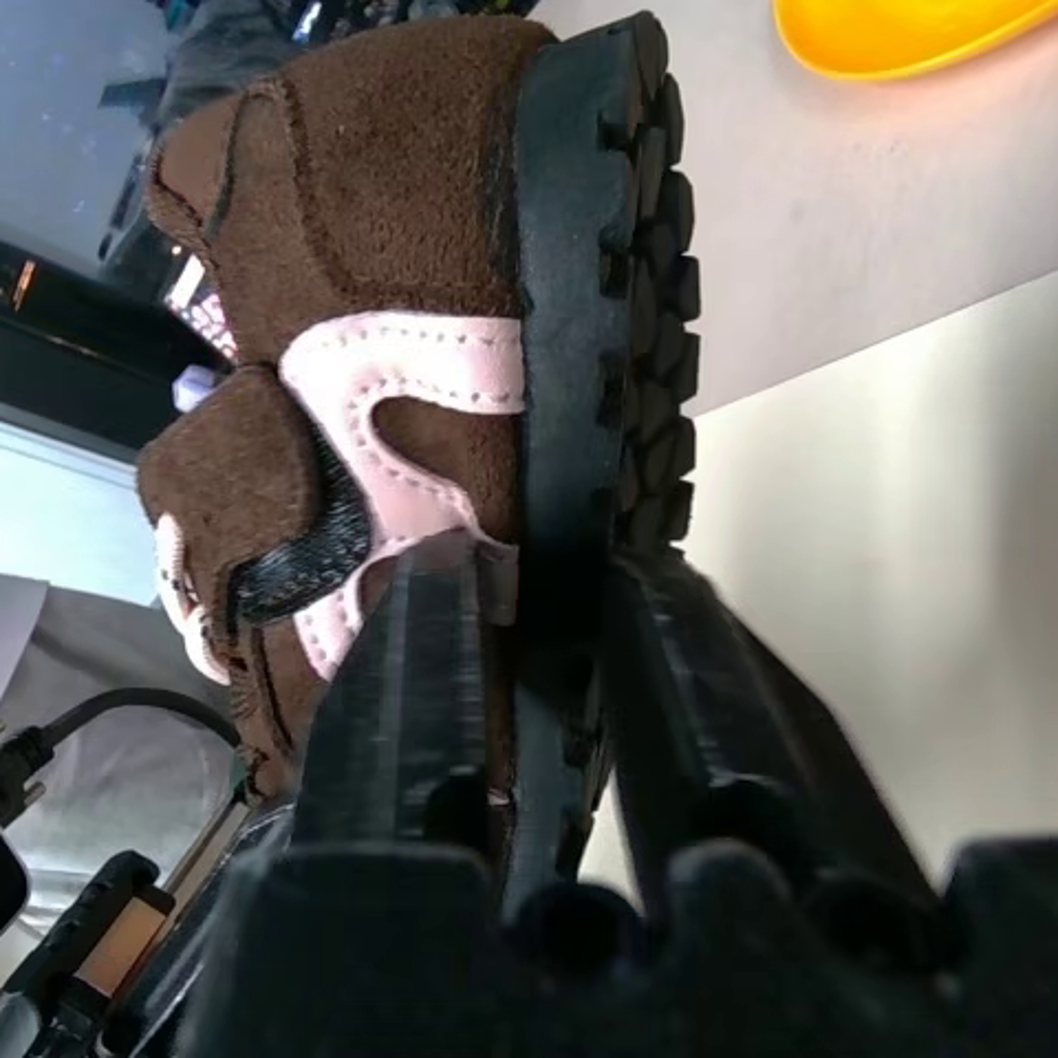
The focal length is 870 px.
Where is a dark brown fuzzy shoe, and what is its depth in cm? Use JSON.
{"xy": [437, 219], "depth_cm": 10.5}
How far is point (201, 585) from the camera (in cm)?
13.4
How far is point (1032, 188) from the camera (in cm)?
23.1
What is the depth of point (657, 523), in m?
0.12
